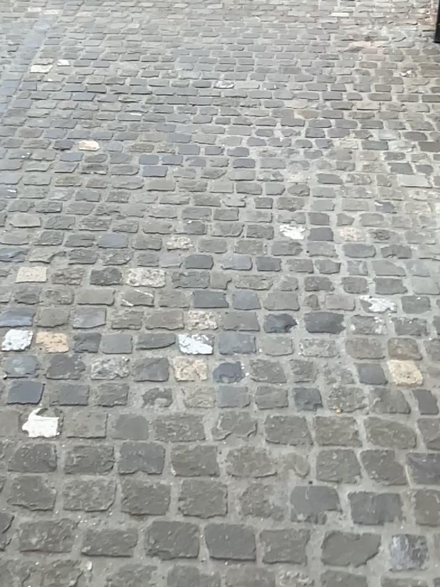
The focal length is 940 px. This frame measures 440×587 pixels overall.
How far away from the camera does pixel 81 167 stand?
3.38 metres

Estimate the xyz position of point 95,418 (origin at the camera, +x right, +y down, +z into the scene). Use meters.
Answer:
(-0.29, 0.29, 2.19)

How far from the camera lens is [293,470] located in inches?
81.1

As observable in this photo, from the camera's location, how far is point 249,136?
144 inches

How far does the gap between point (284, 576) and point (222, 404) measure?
522 mm

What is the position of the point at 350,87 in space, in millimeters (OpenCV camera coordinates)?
(574, -901, 4090)

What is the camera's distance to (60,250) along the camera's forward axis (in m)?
2.84

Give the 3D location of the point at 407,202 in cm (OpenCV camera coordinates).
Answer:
(62, -31, 317)

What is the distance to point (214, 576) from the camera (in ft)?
5.92

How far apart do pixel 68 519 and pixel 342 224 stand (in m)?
1.47

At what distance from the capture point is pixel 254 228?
9.85ft

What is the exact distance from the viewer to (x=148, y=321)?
2.54 meters

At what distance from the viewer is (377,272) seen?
2.78m

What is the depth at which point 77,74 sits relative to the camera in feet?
13.9
